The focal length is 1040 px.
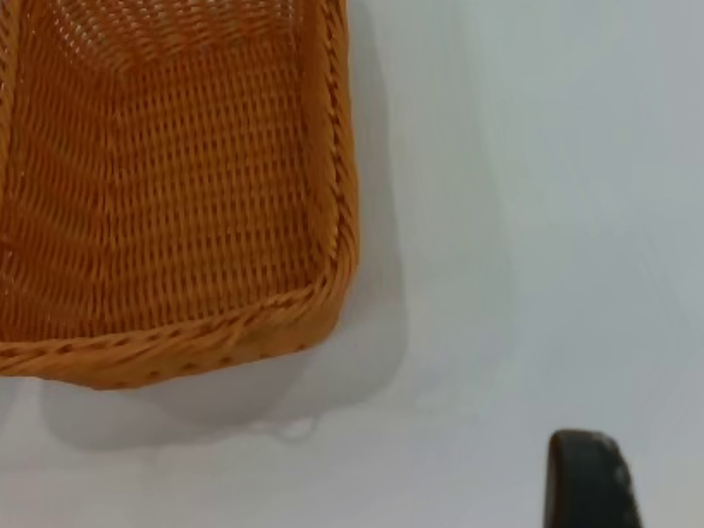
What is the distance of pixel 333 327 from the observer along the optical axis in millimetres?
503

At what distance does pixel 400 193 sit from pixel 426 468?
14.5 cm

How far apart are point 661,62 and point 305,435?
0.268 metres

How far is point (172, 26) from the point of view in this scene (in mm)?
621

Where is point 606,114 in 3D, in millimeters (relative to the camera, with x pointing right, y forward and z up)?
(132, 537, 78)

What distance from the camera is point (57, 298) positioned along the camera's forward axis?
0.539 m

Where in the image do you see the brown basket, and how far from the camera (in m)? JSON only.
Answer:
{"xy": [162, 141], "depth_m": 0.594}

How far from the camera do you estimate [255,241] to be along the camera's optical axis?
21.68 inches

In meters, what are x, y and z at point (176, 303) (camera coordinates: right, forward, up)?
(-0.090, 0.543, -0.020)

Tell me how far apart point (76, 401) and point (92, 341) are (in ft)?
0.239

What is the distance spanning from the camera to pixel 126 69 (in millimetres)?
623

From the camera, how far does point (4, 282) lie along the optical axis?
0.505m

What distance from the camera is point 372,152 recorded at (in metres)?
0.555

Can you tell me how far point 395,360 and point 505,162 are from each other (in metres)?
0.120

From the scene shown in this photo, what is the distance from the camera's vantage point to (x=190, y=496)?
0.491m
